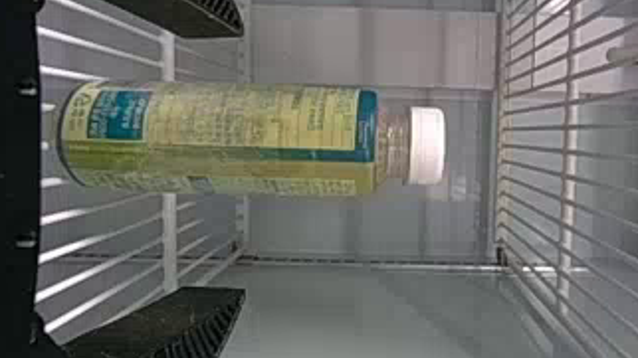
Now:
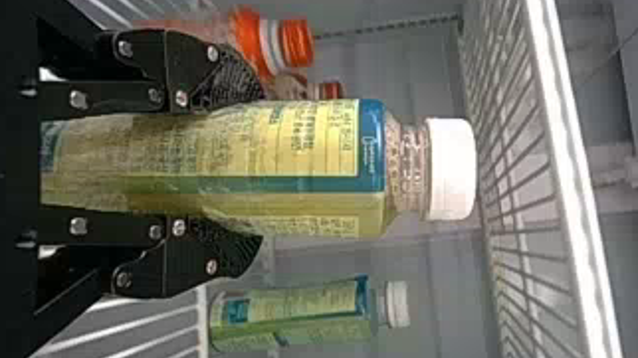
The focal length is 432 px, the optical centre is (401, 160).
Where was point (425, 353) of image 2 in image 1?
[409, 215]
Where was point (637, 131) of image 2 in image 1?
out of view
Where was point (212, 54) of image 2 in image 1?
moved
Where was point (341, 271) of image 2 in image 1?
hidden
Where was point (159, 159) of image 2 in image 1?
moved
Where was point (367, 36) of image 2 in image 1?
out of view
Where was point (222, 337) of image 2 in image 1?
hidden
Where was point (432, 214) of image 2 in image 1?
moved
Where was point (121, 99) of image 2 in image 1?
moved
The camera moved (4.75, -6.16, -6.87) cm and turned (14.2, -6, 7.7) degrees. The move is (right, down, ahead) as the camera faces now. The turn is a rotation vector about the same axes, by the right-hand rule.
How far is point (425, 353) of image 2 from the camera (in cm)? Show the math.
Same point in image 1: (409, 215)
Lens distortion: small
Corrected for the turn = (409, 215) rotated by (-14.2, 6, -7.7) degrees = (472, 326)
Parallax in x = 472 - 425 = 47 px
Pixels from centre = 472 - 401 = 71 px
Depth = (focal length · move right - pixels from centre · move ahead) / parallax = (432 · 4.75 - 71 · (-6.87)) / 47 = (2052 - (-487.77)) / 47 = 2539.77 / 47 = 54.0 cm
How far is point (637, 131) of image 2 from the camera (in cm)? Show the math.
Same point in image 1: out of view, so can't triangulate
Depth by eye ≈ 51.7 cm
